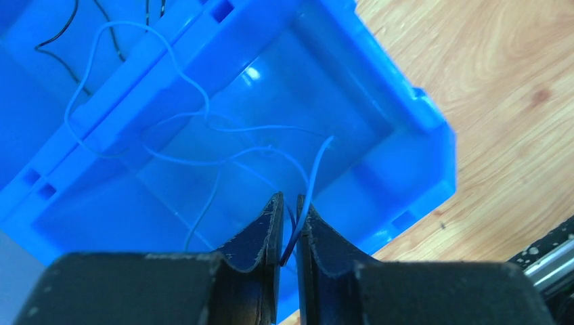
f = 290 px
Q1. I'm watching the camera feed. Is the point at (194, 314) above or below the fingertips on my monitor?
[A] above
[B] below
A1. [B] below

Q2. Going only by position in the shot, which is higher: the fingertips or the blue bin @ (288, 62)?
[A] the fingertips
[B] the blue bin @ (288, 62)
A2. [B] the blue bin @ (288, 62)

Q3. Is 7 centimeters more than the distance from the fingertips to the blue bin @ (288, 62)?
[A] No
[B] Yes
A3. [A] No

